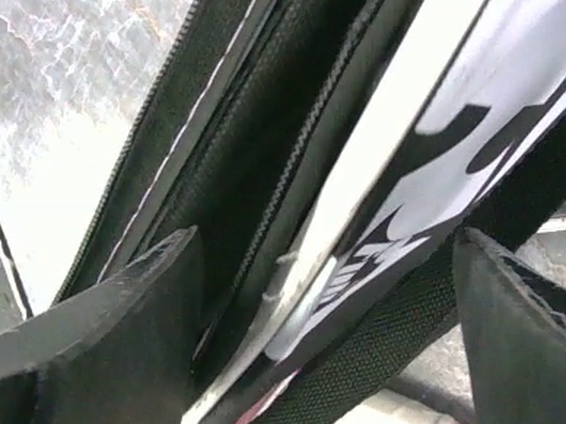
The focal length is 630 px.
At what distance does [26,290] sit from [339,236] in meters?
0.39

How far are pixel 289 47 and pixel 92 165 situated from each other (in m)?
0.32

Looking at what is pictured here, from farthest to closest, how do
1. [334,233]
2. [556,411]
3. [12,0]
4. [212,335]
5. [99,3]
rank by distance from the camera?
[12,0] > [99,3] > [212,335] > [334,233] > [556,411]

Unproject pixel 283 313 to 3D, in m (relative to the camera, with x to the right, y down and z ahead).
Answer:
(0.001, 0.021, 0.135)

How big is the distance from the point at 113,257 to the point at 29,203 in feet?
1.06

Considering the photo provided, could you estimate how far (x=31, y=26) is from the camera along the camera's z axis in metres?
0.45

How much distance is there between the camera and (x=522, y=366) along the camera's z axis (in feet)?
0.32

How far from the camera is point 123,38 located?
40.6 centimetres

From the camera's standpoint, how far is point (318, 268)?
0.12 m

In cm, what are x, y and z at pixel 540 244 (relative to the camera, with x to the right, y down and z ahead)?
(11.4, 1.4, 27.0)

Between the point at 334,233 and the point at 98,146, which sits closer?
the point at 334,233

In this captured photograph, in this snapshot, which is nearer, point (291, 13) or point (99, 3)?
point (291, 13)

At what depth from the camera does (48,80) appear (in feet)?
1.46

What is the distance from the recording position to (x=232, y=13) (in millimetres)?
129

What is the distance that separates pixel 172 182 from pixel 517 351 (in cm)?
8.4

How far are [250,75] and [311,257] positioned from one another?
0.04m

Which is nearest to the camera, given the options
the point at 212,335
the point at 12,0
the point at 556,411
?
the point at 556,411

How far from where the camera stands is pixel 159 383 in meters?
0.12

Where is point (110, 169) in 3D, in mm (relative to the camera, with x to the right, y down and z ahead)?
(-110, -28, 414)

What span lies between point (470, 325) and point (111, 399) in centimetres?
7.6

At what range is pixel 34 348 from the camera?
83 millimetres

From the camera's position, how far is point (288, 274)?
0.429 ft

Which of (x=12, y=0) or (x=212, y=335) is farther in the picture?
(x=12, y=0)
